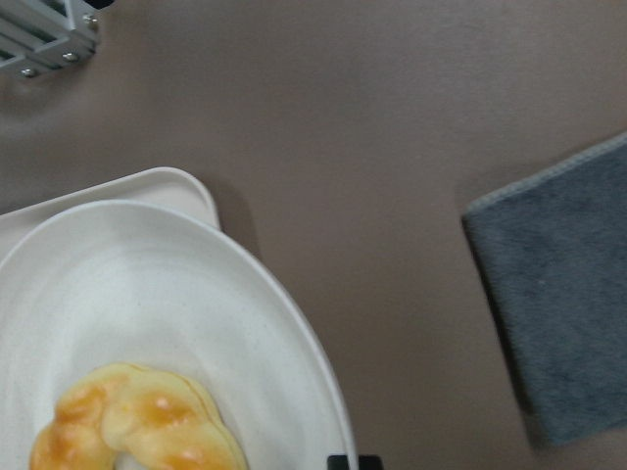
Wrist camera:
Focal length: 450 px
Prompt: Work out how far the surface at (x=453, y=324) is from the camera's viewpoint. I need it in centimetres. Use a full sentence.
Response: From the viewpoint of this photo, the surface at (x=453, y=324) is 24.6 centimetres away.

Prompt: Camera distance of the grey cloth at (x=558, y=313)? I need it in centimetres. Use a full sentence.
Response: Seen from the camera, the grey cloth at (x=558, y=313) lies at a depth of 22.5 centimetres.

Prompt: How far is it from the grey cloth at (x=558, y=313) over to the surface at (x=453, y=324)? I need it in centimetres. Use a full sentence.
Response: distance from the grey cloth at (x=558, y=313) to the surface at (x=453, y=324) is roughly 5.2 centimetres

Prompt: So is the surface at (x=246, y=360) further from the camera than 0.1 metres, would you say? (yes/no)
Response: yes

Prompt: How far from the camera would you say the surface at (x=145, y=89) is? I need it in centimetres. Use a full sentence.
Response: In this image, the depth of the surface at (x=145, y=89) is roughly 29.0 centimetres.

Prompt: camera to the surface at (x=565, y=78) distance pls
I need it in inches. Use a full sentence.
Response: In camera coordinates, the surface at (x=565, y=78) has a depth of 9.2 inches.

